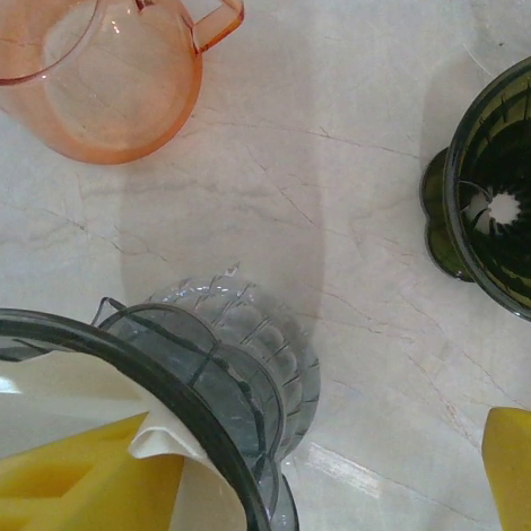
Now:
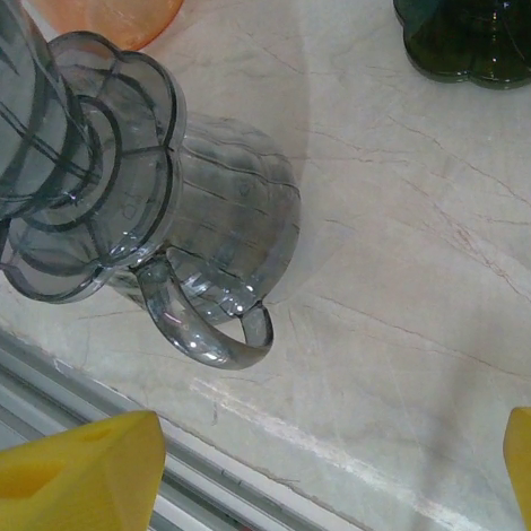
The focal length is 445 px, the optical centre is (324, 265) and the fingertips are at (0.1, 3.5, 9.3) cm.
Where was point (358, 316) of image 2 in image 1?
[356, 468]
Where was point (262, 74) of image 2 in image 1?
[275, 217]
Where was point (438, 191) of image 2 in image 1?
[435, 370]
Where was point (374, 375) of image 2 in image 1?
[366, 515]
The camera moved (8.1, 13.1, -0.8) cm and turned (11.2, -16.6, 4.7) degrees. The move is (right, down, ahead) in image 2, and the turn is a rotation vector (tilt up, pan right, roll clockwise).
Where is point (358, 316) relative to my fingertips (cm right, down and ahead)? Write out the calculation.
Match in image 1: (356, 468)
Lens distortion: small
With the camera's turn undone = (356, 468) rotated by (-11.2, 16.6, -4.7) degrees = (531, 597)
Shift in y = 597 − 316 = 281 px
Pixels from centre = 597 − 265 = 332 px
Depth = (focal length × move down − pixels from centre × move ahead) ÷ shift = (445 × 13.1 − 332 × (-0.8)) ÷ 281 = (5829.5 − (-265.6)) ÷ 281 = 6095.1 ÷ 281 = 21.7 cm
Right of the camera = (x − centre x) × depth ÷ focal length = (358 − 324) × 21.7 ÷ 445 = 1.7 cm
Down from the camera = (y − centre y) × depth ÷ focal length = (316 − 265) × 21.7 ÷ 445 = 2.5 cm
From the fingertips = (right, down, depth) − fingertips = (1.7, 2.5, 21.7) − (0.1, 3.5, 9.3) = (1.6, -1.0, 12.4) cm
Would closing now pinch that exact spot? no
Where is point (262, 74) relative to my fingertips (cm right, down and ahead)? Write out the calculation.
Match in image 1: (275, 217)
Lens distortion: small
With the camera's turn undone = (275, 217) rotated by (-11.2, 16.6, -4.7) degrees = (405, 304)
Shift in y = 304 − 74 = 230 px
Pixels from centre = 304 − 265 = 39 px
Depth = (focal length × move down − pixels from centre × move ahead) ÷ shift = (445 × 13.1 − 39 × (-0.8)) ÷ 230 = (5829.5 − (-31.2)) ÷ 230 = 5860.7 ÷ 230 = 25.5 cm
Right of the camera ≈ -3.6 cm
Down from the camera ≈ -11.1 cm
From the fingertips = (right, down, depth) − fingertips = (-3.6, -11.1, 25.5) − (0.1, 3.5, 9.3) = (-3.7, -14.6, 16.2) cm
Would closing now pinch that exact spot? no
